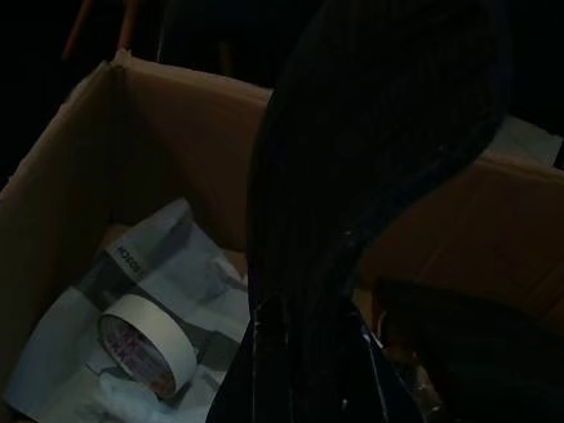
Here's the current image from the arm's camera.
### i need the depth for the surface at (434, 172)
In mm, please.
About 70 millimeters.

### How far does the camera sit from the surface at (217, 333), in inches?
The surface at (217, 333) sits about 16.7 inches away.

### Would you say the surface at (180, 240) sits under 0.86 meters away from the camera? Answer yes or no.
Yes

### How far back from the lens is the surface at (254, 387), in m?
Close to 0.073 meters.

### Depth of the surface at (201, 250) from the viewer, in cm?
The surface at (201, 250) sits about 43.7 centimeters away.

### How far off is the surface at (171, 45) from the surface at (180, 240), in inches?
Around 7.7 inches, point to point.

